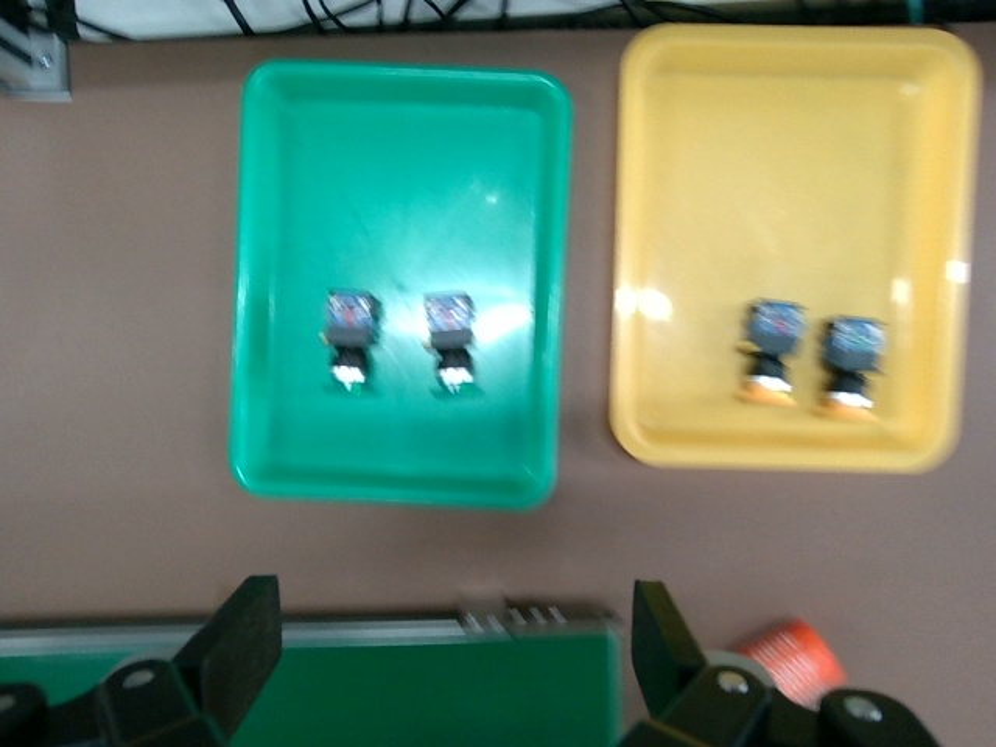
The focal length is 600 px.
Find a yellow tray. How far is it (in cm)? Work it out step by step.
Position in the image: (797, 162)
Edge pixels: (617, 241), (967, 253)
Size in pixels = sqrt((967 - 617)^2 + (253 - 241)^2) = 350 px
Actual size ≈ 26.8 cm
Depth = focal length * actual size / size in pixels = 600 * 26.8 / 350 = 45.9 cm
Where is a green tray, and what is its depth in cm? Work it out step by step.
Position in the image: (396, 182)
Edge pixels: (389, 499), (409, 67)
Size in pixels = sqrt((409 - 389)^2 + (499 - 67)^2) = 432 px
Actual size ≈ 33.2 cm
Depth = focal length * actual size / size in pixels = 600 * 33.2 / 432 = 46.1 cm
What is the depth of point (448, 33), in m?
0.482
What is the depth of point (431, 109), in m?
0.481
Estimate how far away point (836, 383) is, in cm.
46.9
